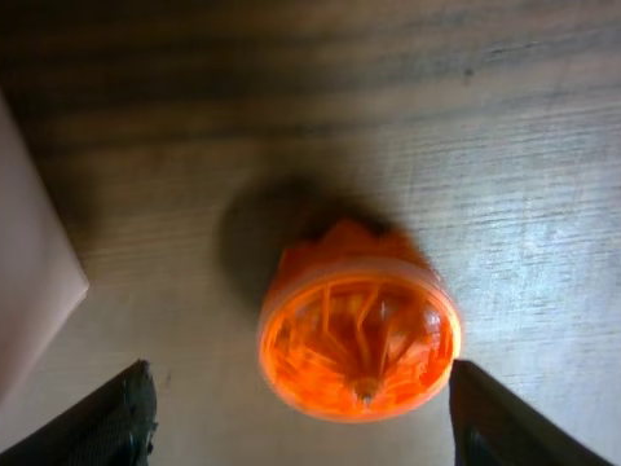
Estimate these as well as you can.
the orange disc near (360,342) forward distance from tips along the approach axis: 0.6 cm
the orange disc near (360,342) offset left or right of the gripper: right: 1.6 cm
